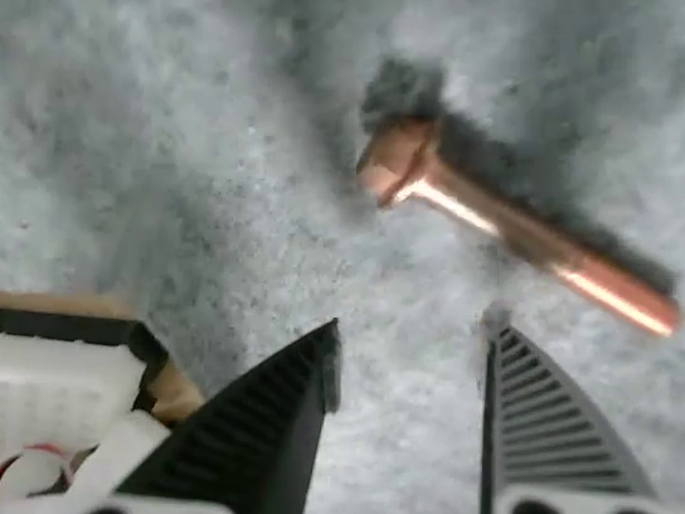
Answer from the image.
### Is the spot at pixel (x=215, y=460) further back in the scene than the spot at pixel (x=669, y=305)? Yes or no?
No.

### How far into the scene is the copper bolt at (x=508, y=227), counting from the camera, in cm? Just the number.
11.5

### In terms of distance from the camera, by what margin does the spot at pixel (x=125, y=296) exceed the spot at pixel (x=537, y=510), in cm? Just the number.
8.7

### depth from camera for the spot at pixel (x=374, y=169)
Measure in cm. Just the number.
11.0

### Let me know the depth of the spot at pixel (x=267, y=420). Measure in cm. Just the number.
10.2

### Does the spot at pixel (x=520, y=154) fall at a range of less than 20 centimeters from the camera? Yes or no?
Yes.

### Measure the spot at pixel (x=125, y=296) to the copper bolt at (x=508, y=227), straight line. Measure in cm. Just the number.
10.6

